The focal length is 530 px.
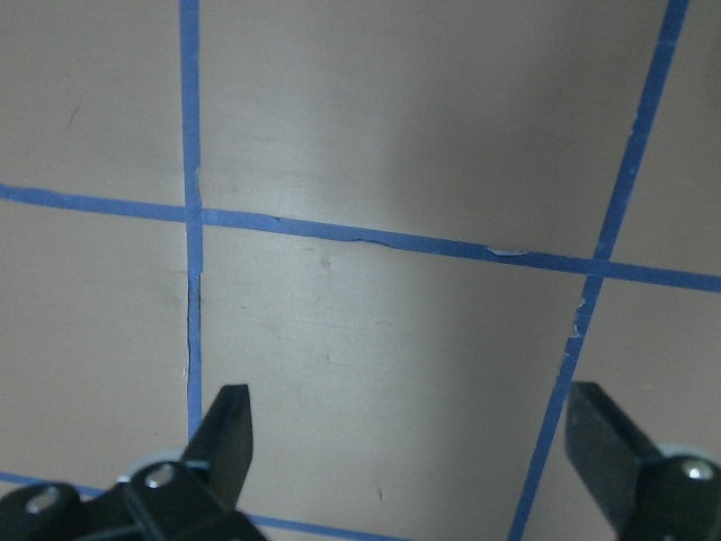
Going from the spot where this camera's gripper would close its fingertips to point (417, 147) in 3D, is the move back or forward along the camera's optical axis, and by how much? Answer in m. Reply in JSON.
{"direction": "forward", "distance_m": 0.129}

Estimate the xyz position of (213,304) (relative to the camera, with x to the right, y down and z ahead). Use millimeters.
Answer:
(-99, 23, 335)

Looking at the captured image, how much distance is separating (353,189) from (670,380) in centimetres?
22.8

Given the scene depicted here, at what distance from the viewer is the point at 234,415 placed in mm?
128

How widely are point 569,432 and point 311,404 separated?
236mm

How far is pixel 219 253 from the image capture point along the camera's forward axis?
1.056 ft

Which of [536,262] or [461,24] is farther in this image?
[536,262]

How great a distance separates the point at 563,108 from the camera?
0.274 metres

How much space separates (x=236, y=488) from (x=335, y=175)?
0.665ft

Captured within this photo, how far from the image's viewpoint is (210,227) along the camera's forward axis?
0.317m

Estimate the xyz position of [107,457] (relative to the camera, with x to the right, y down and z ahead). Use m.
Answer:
(-0.194, 0.139, 0.390)

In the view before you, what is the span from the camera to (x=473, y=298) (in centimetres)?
31.7

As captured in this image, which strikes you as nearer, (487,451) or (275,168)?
(275,168)

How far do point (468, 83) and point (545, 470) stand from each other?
10.11 inches

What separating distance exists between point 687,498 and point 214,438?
0.092 meters

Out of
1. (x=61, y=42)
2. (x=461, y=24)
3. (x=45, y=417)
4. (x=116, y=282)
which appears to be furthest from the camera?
(x=45, y=417)

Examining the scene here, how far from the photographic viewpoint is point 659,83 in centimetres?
26.6

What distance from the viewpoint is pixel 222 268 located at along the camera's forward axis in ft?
1.068

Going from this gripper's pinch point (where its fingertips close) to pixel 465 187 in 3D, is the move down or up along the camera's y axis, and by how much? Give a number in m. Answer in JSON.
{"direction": "up", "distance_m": 0.084}

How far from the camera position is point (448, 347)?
33.0 centimetres

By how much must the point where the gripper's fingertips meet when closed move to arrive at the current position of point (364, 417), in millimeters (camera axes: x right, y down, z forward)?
(-15, 61, 196)

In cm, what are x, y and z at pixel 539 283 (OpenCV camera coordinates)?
(10.0, 0.8, 31.0)

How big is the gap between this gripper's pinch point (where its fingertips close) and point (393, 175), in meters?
0.164

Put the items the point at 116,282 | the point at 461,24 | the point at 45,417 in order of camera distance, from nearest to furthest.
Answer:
the point at 461,24
the point at 116,282
the point at 45,417

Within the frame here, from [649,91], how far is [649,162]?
37mm

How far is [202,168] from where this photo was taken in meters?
0.304

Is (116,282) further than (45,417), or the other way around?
(45,417)
